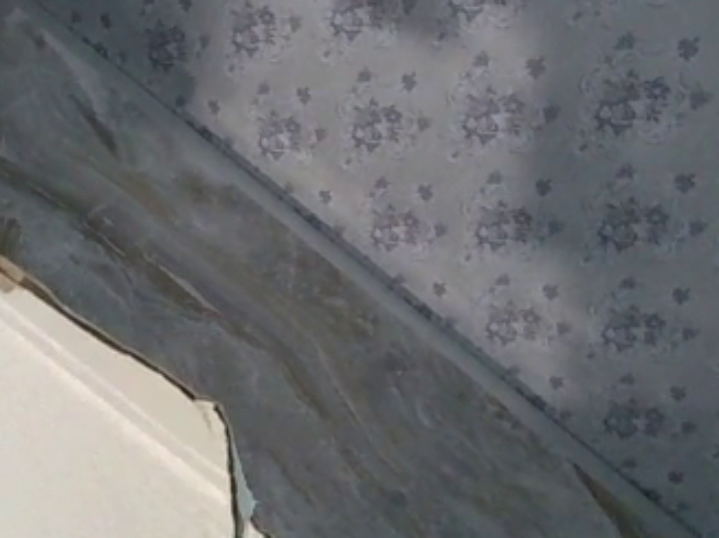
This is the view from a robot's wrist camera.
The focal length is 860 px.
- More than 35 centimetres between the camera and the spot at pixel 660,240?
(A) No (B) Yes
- B
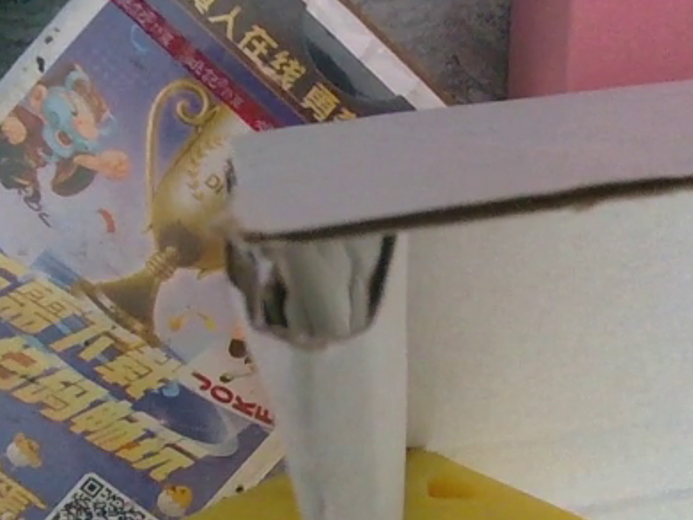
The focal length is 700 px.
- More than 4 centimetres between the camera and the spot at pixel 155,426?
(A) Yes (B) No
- A
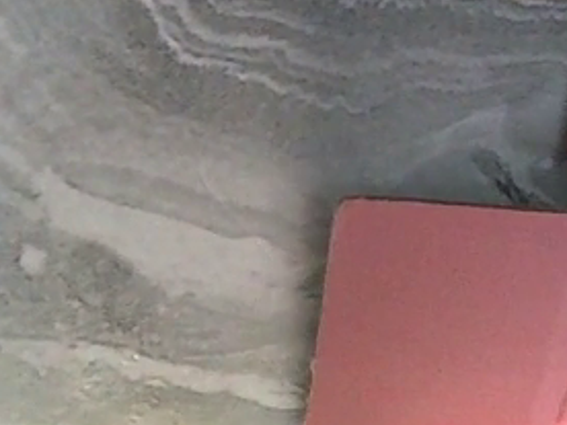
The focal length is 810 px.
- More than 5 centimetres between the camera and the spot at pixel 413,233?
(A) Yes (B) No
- A
